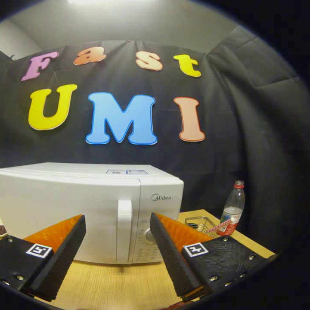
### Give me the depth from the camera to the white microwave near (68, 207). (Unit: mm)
175

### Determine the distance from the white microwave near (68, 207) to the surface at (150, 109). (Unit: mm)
632

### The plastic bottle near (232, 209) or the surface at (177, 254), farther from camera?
plastic bottle near (232, 209)

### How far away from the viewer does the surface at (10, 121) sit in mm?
463

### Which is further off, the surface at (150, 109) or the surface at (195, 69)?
surface at (195, 69)

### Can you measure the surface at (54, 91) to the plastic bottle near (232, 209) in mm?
984

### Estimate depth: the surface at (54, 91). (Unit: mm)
562

